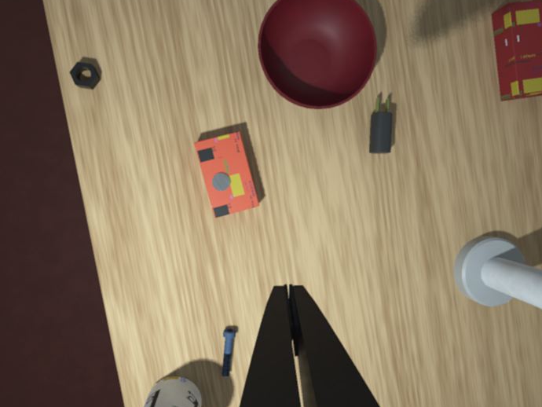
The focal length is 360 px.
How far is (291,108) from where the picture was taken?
0.449 m

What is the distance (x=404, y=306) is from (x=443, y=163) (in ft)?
0.634

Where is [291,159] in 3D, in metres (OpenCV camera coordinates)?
(0.026, -0.054, 0.453)

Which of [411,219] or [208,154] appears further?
[411,219]

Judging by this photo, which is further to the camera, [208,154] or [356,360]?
[356,360]

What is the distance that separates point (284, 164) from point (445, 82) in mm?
236

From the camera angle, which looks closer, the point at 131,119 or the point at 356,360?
the point at 131,119

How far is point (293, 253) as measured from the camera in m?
0.459

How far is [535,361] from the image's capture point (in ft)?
1.656

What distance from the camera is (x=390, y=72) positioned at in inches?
18.14

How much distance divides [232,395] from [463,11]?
57.2cm

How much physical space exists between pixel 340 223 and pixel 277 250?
0.286 feet

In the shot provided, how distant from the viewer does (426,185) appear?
0.474 metres

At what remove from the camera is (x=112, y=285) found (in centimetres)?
43.8

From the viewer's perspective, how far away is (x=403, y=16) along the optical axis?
1.504 ft

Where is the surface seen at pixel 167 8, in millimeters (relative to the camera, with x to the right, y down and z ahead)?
(-122, -230, 427)

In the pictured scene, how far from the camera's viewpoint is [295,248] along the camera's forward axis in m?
0.459
